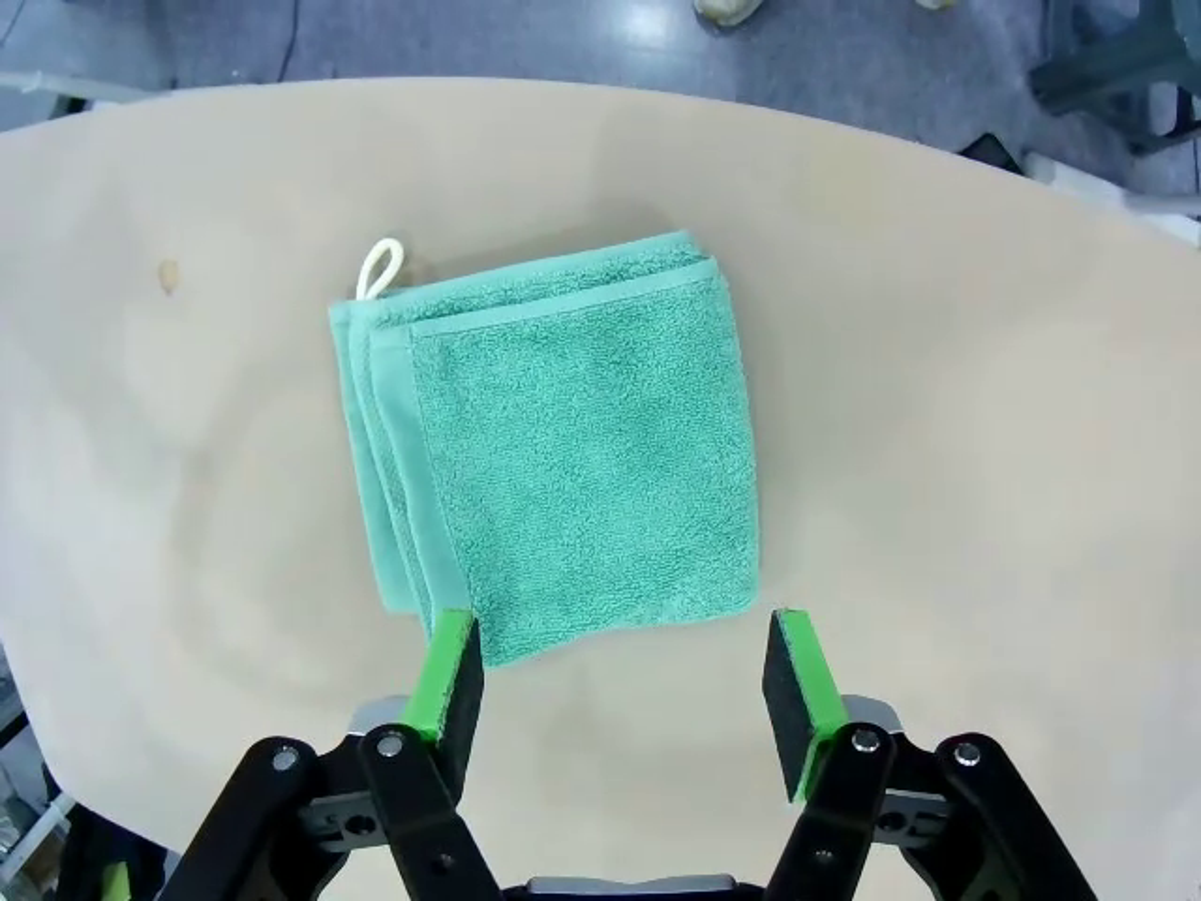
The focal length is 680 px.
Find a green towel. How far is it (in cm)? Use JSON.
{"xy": [565, 442], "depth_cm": 29.7}
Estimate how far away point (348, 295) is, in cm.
30.8
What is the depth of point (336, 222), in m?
0.297
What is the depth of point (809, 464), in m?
0.313
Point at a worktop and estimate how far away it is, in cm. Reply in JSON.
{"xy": [976, 376], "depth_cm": 29.3}
